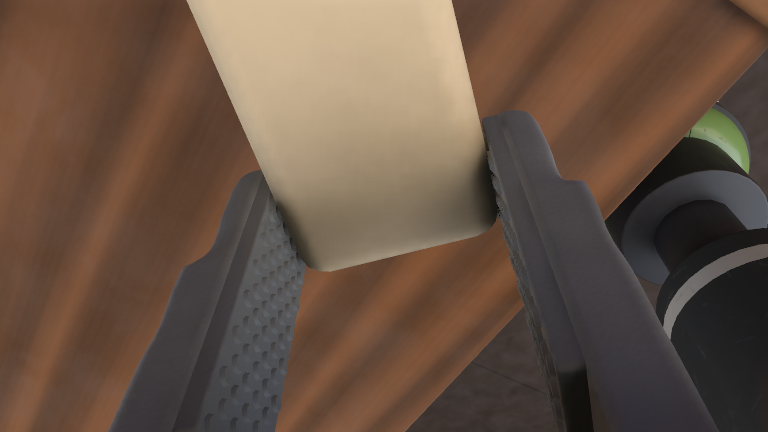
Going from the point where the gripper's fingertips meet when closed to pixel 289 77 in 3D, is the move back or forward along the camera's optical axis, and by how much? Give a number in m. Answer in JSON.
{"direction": "back", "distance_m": 0.039}

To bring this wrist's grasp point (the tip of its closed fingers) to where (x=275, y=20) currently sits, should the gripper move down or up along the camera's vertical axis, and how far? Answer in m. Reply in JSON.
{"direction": "up", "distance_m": 0.020}

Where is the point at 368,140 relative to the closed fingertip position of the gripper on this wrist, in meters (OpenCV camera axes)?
(-0.004, -0.001, -0.033)

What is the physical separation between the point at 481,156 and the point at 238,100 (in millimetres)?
47

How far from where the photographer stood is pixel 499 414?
1.595 m

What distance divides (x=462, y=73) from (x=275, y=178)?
0.041 metres

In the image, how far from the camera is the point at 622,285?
0.251 ft

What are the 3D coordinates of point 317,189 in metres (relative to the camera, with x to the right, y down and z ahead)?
(-0.013, -0.005, 0.118)

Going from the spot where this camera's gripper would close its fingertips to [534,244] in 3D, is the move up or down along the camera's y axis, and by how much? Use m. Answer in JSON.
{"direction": "down", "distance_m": 0.017}

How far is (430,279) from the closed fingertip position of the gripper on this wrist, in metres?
0.201

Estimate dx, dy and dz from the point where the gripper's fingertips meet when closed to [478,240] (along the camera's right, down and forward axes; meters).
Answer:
(0.049, 0.026, 0.178)

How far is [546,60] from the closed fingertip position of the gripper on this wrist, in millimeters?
153

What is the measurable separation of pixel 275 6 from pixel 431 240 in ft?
0.178

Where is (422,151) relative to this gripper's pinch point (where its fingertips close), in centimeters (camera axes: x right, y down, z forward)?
(0.6, 0.1, -3.2)

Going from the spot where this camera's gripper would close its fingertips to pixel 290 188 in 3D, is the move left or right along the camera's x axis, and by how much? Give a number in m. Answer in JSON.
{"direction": "left", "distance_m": 0.020}

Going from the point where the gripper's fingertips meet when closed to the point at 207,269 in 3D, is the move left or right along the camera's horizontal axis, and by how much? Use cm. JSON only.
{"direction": "left", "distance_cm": 3.2}

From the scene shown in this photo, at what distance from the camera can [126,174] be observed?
0.992ft

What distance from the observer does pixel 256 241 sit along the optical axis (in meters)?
0.111

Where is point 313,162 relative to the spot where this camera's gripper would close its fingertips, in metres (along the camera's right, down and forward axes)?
(-0.015, 0.003, -0.030)

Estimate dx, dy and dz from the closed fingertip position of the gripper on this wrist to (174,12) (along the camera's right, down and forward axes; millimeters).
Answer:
(-91, -74, 113)
